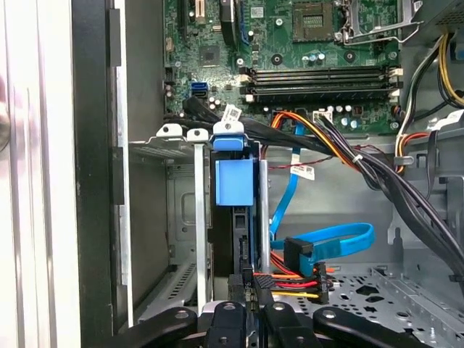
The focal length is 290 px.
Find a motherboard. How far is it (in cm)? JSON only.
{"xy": [264, 57], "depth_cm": 30.1}
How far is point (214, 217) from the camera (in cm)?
17.1
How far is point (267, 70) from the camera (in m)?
0.295
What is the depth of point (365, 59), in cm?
29.5
